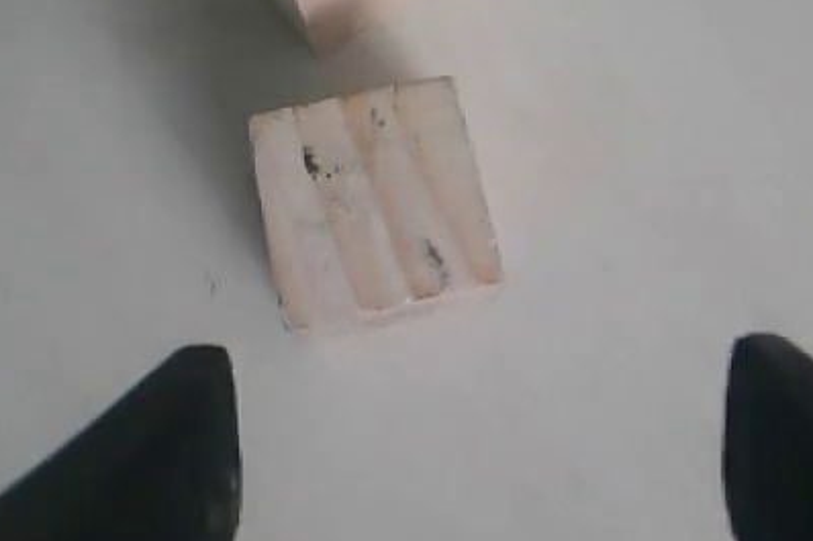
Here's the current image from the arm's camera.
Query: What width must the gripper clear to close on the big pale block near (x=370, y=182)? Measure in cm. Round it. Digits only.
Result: 5
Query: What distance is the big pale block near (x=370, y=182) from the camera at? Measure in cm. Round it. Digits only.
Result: 23
